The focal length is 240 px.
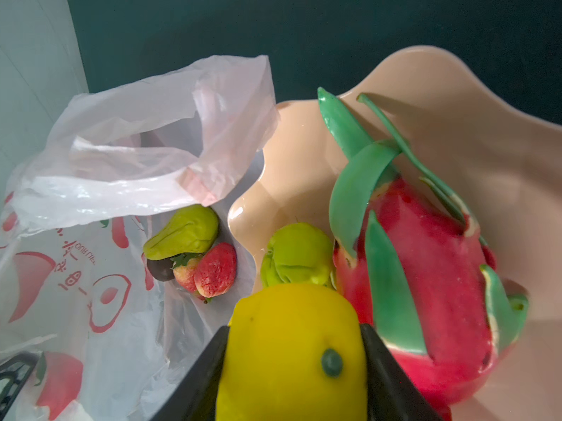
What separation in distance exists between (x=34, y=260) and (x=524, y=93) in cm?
41.0

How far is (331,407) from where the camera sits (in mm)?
72

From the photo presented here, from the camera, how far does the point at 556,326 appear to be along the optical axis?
0.403 feet

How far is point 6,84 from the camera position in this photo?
45.2cm

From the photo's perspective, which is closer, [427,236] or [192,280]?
[427,236]

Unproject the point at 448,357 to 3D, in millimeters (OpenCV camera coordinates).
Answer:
(75, 61, 105)

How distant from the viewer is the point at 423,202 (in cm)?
12.1

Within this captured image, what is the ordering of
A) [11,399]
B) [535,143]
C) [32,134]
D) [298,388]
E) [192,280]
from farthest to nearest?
[32,134]
[192,280]
[11,399]
[535,143]
[298,388]

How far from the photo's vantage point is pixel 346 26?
18.5 centimetres

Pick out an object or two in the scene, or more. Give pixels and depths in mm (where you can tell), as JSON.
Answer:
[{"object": "peach bowl", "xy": [530, 218]}, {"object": "dark fruit", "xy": [158, 271], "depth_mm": 368}, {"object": "green apple", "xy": [296, 255]}, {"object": "dragon fruit", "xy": [428, 291], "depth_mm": 108}, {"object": "green pear", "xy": [182, 233], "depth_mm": 314}]

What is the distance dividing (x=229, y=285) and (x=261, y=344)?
270 millimetres

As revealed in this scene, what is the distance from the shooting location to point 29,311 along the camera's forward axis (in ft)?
0.747

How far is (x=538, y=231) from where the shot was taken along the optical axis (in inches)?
4.75

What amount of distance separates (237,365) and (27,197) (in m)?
0.145

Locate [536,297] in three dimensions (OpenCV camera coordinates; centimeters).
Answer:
(14.2, 4.5, 12.9)

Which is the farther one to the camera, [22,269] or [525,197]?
[22,269]

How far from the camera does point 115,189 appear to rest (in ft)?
0.388

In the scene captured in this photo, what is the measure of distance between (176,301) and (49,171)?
30.0cm
